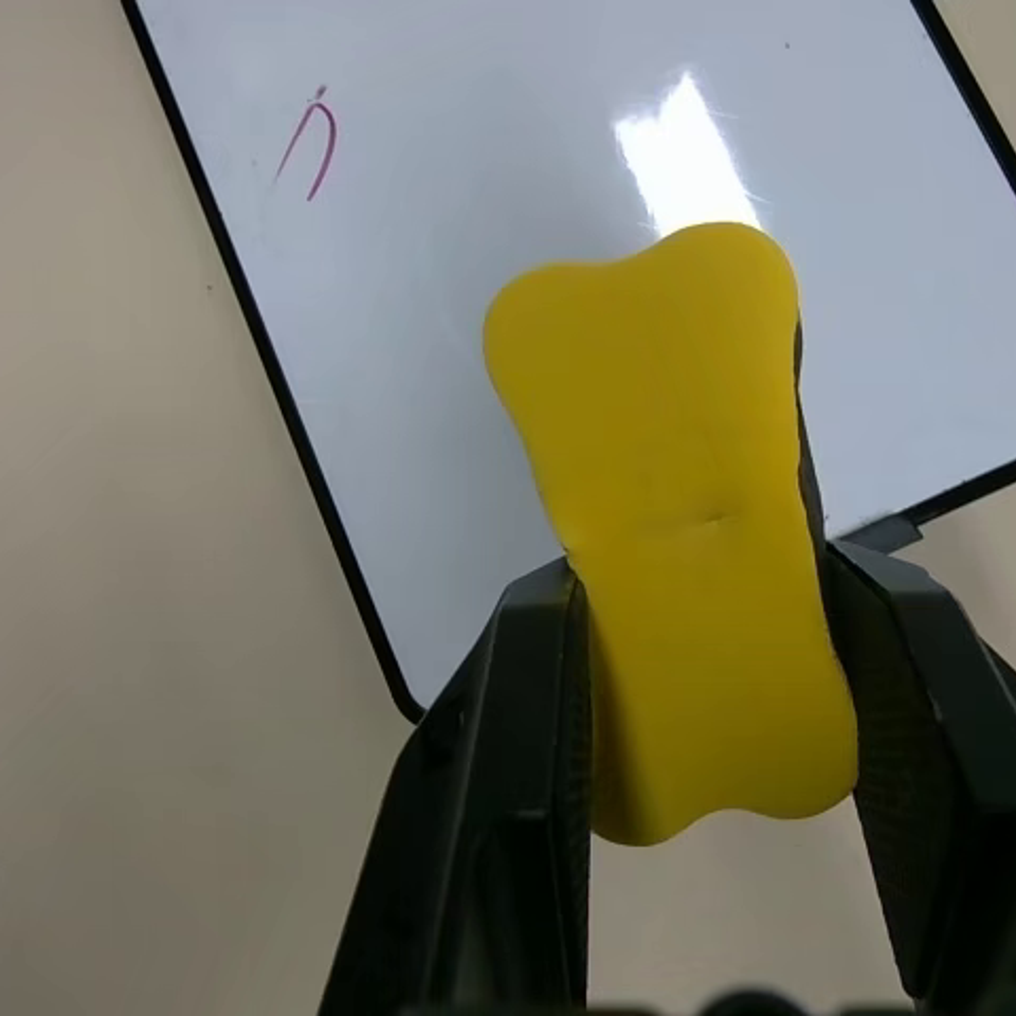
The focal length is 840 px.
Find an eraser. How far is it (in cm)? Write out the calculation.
Location: (680, 551)
Edge pixels: (629, 259), (727, 808)
Apparent size = √((727 − 629)² + (808 − 259)²) = 558 px
True size ≈ 5.8 cm
Distance from the camera = focal length × true size ÷ apparent size = 840 × 5.8 ÷ 558 = 8.7 cm
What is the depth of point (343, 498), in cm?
22.7
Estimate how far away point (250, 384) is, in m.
0.233
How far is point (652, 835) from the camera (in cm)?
8.4
